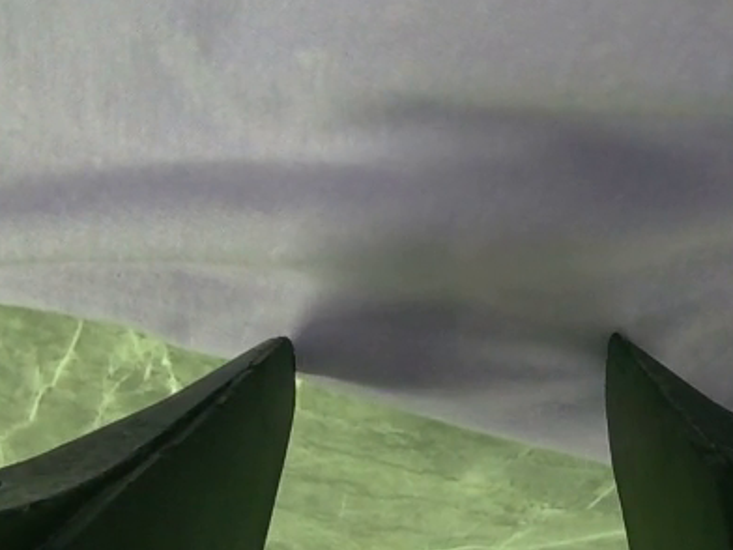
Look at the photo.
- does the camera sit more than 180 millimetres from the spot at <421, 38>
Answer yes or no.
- no
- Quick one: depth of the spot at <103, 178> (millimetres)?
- 161 millimetres
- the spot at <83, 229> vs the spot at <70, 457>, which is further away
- the spot at <83, 229>
